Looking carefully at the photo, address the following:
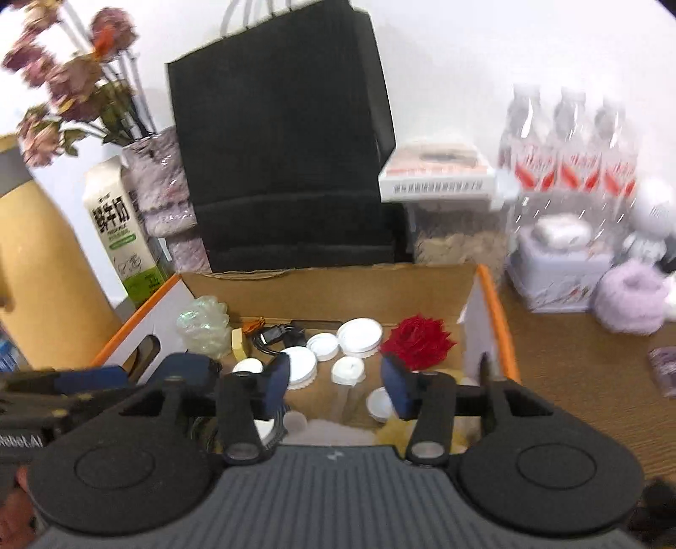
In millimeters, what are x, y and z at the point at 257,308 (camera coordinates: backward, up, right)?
(-335, -26, -88)

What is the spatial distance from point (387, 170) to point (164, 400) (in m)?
0.241

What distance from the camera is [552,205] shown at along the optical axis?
0.943 feet

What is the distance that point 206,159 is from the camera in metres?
0.328

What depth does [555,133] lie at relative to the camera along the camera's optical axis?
271 mm

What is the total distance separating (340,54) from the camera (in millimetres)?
222

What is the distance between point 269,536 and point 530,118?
40.1cm

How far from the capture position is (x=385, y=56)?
29.9 cm

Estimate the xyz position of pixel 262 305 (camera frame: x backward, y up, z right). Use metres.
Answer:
(-0.332, -0.023, -0.082)

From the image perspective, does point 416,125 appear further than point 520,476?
Yes

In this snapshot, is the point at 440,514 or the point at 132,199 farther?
the point at 132,199

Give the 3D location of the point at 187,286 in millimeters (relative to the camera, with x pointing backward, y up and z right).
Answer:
(-344, -3, -179)

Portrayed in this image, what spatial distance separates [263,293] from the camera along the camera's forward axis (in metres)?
0.324

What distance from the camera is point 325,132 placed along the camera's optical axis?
0.890ft

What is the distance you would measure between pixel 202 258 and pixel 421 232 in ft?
1.031

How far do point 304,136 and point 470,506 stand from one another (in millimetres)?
305

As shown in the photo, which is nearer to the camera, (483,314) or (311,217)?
(483,314)

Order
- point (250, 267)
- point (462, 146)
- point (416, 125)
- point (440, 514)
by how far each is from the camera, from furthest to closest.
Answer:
point (250, 267) → point (416, 125) → point (462, 146) → point (440, 514)

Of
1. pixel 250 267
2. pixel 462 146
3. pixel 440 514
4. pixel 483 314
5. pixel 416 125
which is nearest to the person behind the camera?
pixel 440 514

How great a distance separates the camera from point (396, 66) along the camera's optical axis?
30.3 cm

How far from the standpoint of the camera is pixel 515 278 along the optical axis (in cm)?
30.2

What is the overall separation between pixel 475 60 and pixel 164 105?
0.411 m

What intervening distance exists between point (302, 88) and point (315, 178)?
3.64 inches
